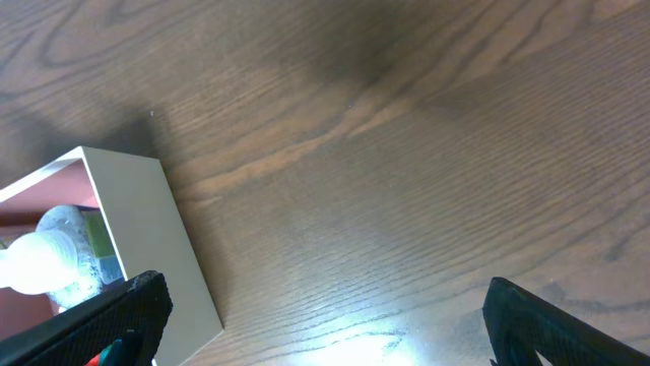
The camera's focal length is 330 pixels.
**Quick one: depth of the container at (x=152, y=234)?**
11.3 inches

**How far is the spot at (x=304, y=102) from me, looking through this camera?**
12.6 inches

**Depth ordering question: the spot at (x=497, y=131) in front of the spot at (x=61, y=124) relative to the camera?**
yep

